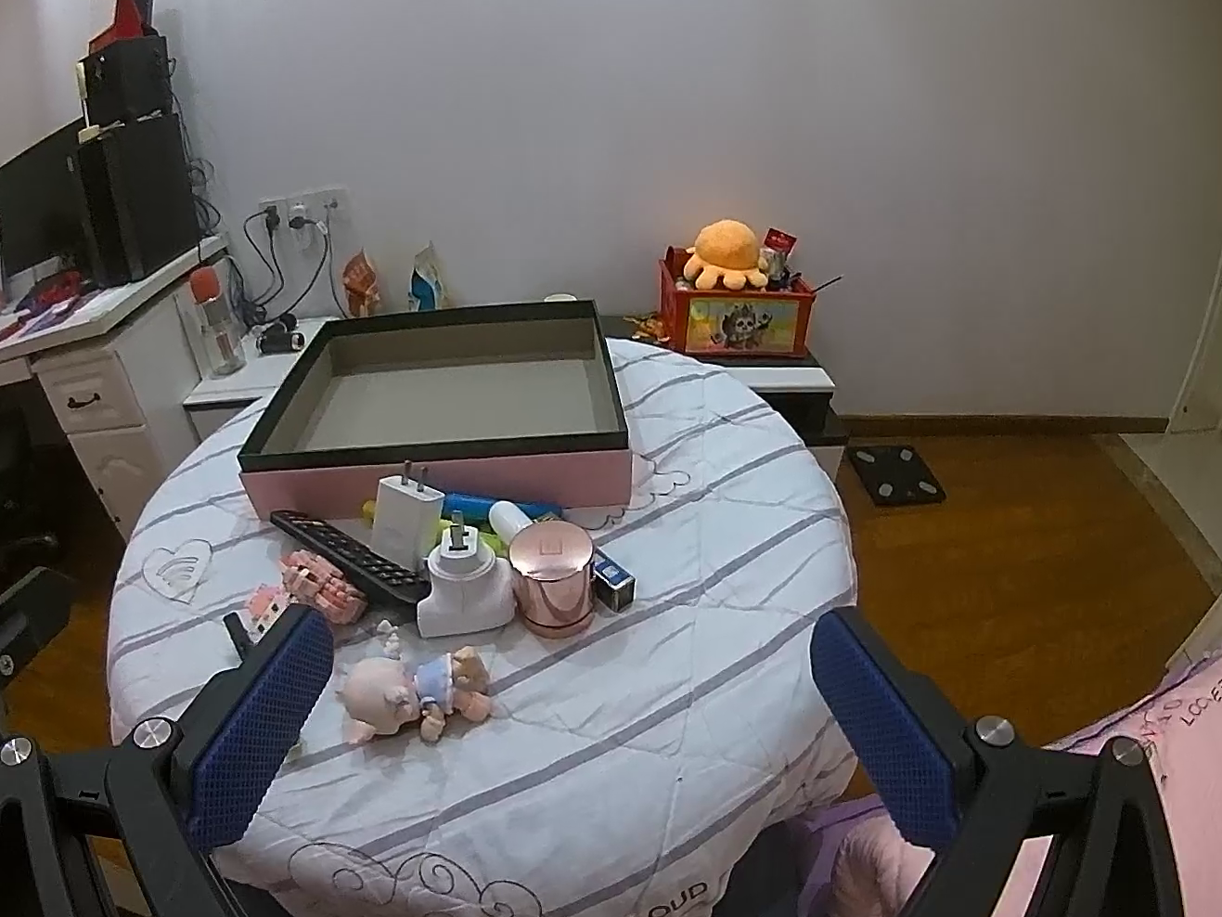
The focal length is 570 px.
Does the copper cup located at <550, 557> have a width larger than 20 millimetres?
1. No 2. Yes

2.

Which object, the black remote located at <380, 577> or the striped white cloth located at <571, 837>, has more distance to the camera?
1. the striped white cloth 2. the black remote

2.

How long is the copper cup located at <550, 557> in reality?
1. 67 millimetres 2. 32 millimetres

1.

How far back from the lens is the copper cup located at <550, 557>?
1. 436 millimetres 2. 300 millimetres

2.

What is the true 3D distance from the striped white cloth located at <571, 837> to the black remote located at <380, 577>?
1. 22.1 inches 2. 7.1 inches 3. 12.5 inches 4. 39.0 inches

2.

